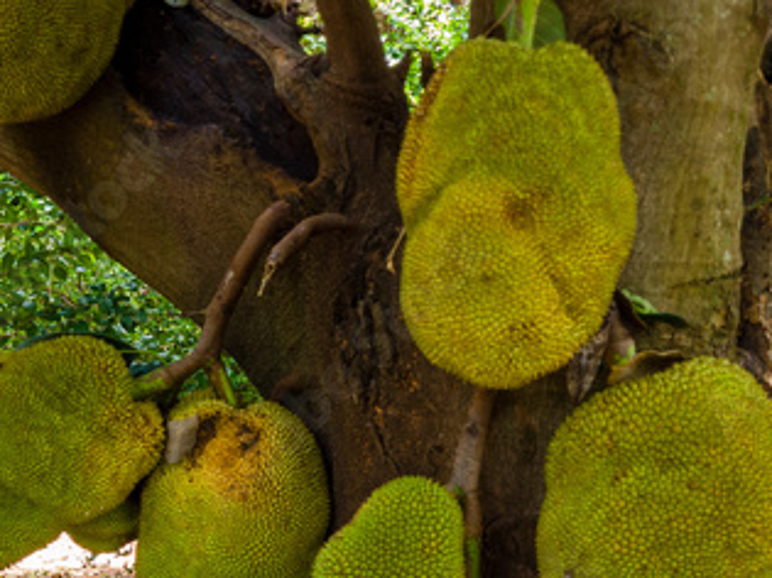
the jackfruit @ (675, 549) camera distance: 1.20 meters
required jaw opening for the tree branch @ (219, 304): 0.03 meters
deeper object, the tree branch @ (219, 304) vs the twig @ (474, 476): The tree branch
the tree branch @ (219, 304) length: 0.30 meters
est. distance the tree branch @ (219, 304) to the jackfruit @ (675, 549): 0.68 meters
